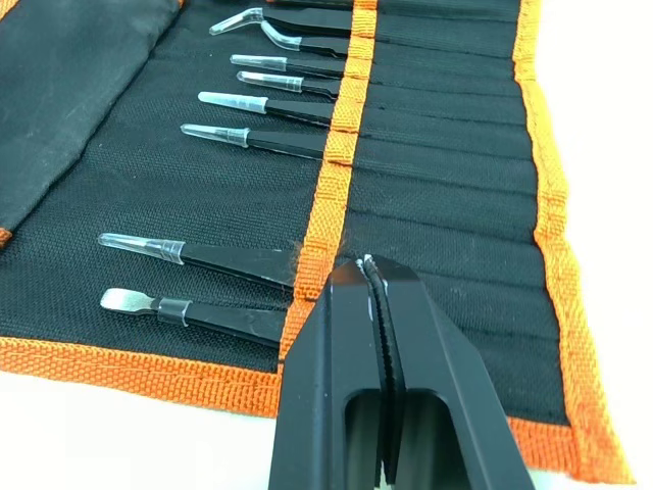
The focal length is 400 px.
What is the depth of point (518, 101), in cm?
14.6
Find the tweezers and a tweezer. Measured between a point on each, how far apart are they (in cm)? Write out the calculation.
Tweezers: at (330, 68), depth ≈ 15.1 cm
Tweezer: at (320, 20), depth ≈ 16.3 cm
Offset across the image ≈ 2.6 cm
Depth offset = 16.3 − 15.1 = 1.2 cm
Straight-line distance = √(offset across the image² + depth offset²) = √(2.6² + 1.2²) = 2.9 cm
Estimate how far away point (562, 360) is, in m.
0.092
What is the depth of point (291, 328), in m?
0.095
